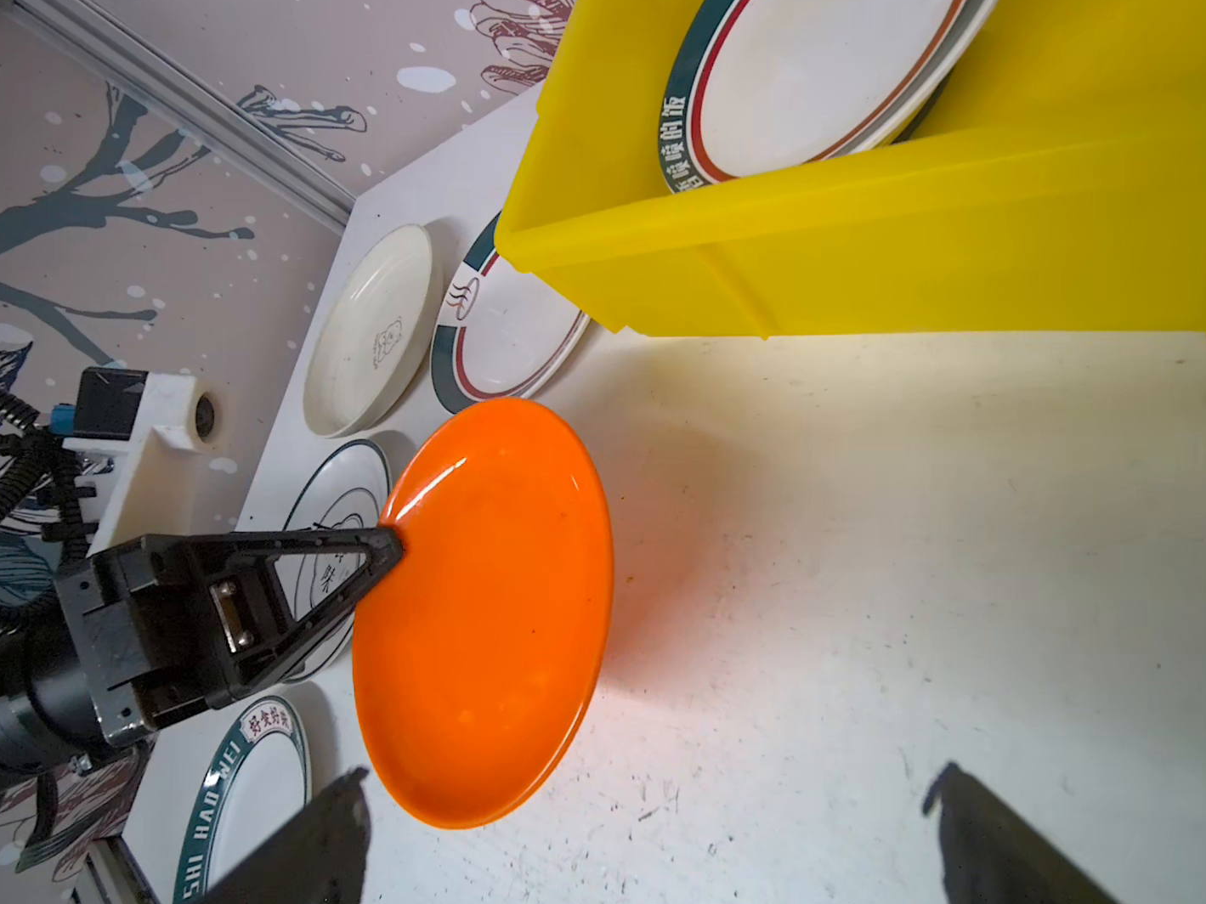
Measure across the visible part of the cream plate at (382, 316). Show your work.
Actual size ≈ 19.8 cm
Edges: (327, 436), (425, 230)
Apparent size = √((425 - 327)² + (436 - 230)²) = 228 px
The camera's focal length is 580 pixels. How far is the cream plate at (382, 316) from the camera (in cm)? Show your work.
Distance from the camera = focal length · actual size / apparent size = 580 · 19.8 / 228 = 50.4 cm
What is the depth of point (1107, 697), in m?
0.167
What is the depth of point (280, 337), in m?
0.728
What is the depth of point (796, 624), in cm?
22.8
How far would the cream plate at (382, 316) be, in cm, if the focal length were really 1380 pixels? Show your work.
Distance from the camera = focal length · actual size / apparent size = 1380 · 19.8 / 228 = 119.8 cm
